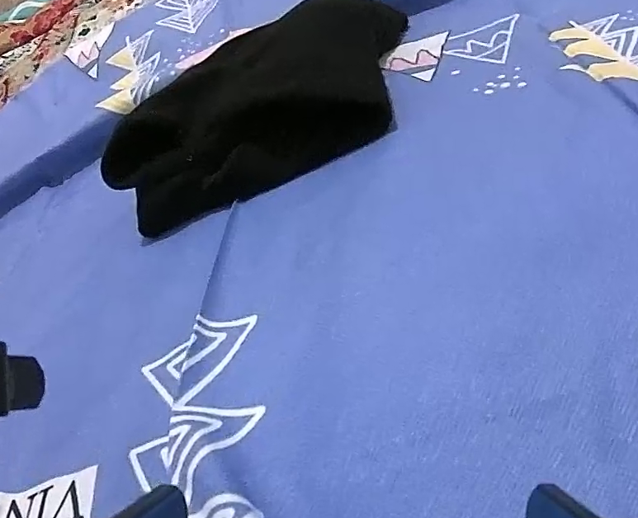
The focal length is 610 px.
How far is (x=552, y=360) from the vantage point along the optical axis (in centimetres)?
21.0

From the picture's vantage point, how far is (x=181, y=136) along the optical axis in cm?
42.7

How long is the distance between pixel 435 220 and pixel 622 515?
18.2 centimetres

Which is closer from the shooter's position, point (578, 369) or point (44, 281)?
point (578, 369)

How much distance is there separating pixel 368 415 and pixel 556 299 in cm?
8.7

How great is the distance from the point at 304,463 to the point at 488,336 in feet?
0.285

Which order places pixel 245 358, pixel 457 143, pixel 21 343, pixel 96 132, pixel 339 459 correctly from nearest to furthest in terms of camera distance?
pixel 339 459
pixel 245 358
pixel 457 143
pixel 21 343
pixel 96 132

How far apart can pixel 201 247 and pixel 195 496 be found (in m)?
0.215

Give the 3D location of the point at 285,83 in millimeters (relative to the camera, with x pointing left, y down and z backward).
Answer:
(23, -117, -400)

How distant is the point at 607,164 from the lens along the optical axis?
27.8 centimetres

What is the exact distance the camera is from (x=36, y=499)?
286mm

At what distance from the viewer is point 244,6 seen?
24.69 inches

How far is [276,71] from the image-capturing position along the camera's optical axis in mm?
410

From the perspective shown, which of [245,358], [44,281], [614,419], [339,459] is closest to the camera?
[614,419]

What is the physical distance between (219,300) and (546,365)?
7.53 inches

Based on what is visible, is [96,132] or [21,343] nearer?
[21,343]

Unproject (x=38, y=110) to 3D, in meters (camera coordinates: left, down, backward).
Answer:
(0.362, -0.203, -0.729)

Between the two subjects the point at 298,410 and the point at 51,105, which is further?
the point at 51,105

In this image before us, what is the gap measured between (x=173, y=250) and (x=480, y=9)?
342mm

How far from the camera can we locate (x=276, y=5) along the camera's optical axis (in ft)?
2.001

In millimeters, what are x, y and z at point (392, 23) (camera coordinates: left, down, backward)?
(-58, -199, -490)

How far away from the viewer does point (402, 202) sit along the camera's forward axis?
0.334m

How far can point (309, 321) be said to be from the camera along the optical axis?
0.293m
